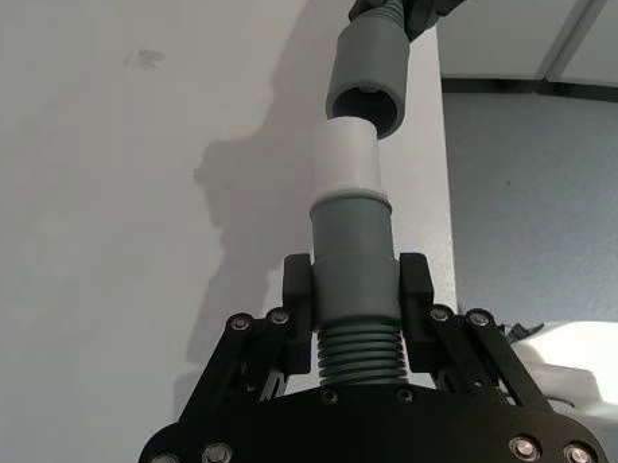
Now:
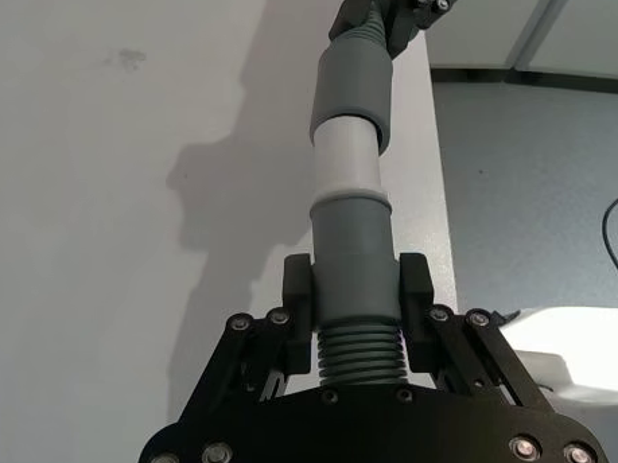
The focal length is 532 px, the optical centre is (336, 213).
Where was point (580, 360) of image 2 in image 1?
[610, 377]
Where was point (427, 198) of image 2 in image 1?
[432, 199]
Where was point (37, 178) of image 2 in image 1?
[56, 171]
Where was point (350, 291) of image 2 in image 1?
moved
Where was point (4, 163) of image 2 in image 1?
[27, 156]
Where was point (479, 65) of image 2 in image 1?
[510, 75]
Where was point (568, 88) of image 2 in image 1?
[603, 99]
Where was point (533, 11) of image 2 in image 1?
[566, 21]
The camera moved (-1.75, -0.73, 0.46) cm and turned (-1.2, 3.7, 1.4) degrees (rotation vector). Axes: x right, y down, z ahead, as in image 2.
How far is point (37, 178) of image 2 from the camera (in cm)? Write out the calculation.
Match in image 1: (56, 171)
Lens distortion: small
Corrected for the turn = (56, 171) rotated by (1.2, -3.7, -1.4) degrees = (9, 166)
Disparity in x = 9 - 37 = -28 px
Pixels from centre = 9 - 336 = -327 px
Depth = (focal length * move right - pixels from centre * move ahead) / disparity = (532 * (-1.75) - (-327) * 0.46) / (-28) = (-931 - (-150.42)) / (-28) = -780.58 / (-28) = 27.9 cm
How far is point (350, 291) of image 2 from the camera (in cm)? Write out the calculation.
Match in image 1: it moved, so can't triangulate
Estimated depth ~ 15.7 cm
